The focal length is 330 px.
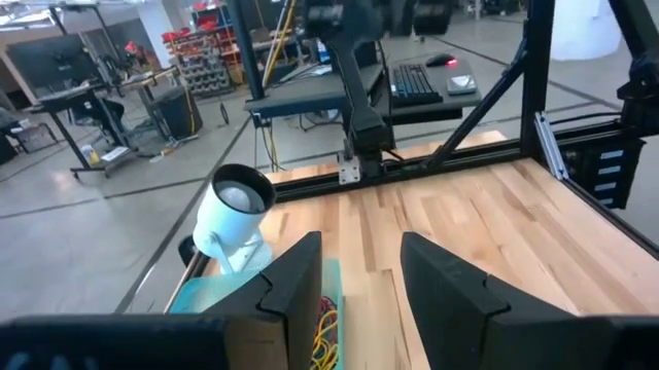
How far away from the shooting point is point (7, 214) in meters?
3.335

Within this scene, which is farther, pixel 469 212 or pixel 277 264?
pixel 469 212

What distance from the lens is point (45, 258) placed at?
8.152ft

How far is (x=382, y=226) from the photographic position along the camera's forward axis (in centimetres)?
65.2

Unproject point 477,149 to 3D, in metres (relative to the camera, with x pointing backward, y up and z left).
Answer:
(-0.797, 0.093, -0.347)

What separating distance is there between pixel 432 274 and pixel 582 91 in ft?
12.864

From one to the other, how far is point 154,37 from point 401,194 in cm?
506.8

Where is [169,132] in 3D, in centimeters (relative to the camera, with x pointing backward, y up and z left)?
(-415.9, 70.3, 204.3)

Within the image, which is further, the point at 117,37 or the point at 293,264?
the point at 117,37

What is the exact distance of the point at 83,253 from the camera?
2.436 meters

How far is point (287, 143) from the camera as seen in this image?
3.412 metres

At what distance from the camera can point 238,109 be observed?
4.897 m

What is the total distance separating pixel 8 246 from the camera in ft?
9.035

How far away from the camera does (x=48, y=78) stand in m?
3.566

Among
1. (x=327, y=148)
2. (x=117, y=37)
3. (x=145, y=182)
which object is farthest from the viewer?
(x=117, y=37)

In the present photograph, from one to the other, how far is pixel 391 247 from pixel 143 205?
9.636ft

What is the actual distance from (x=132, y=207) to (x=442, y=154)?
2.991 metres

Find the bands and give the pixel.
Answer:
(325, 327)
